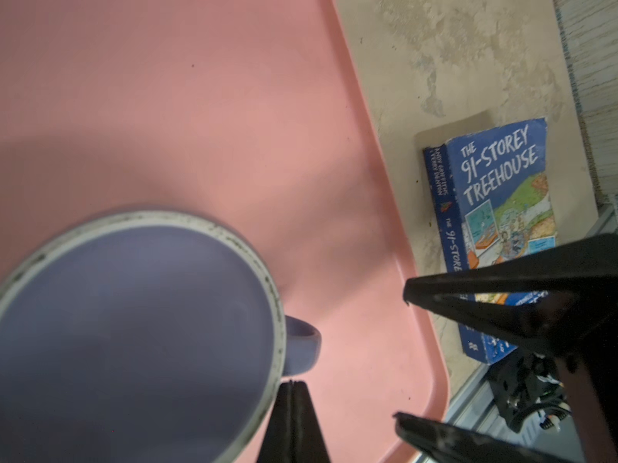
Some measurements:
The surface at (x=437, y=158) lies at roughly 23.9 cm from the camera.
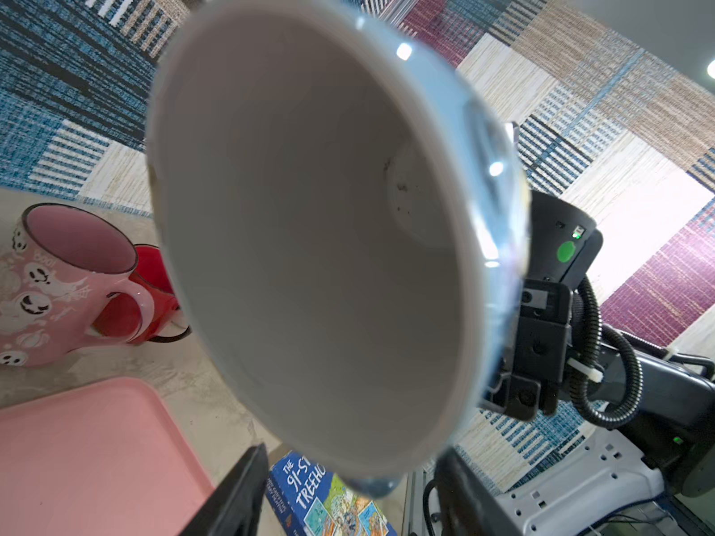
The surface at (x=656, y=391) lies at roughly 28.6 cm from the camera.
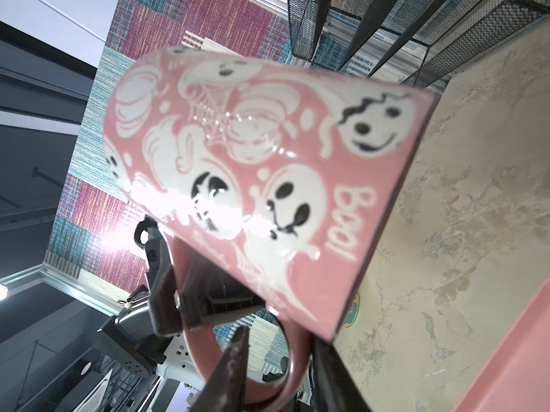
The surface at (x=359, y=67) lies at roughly 64.0 cm from the camera.
